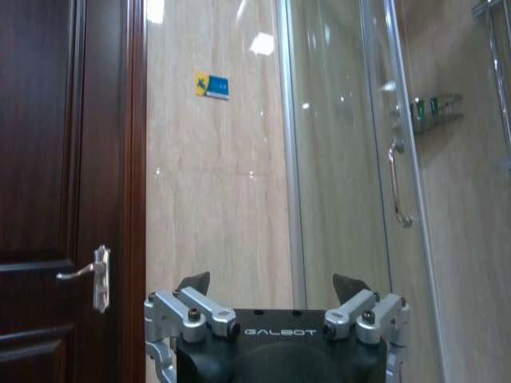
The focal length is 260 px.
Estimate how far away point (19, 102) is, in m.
0.74
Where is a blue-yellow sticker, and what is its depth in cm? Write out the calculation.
Position in the image: (210, 85)
Endpoints: (195, 83), (228, 88)
Size in the image = sqrt((228 - 195)**2 + (88 - 83)**2) = 33 px
Actual size ~ 11.7 cm
Depth = focal length * actual size / size in the image = 260 * 11.7 / 33 = 92.2 cm
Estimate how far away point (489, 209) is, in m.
1.09
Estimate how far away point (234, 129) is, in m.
0.91
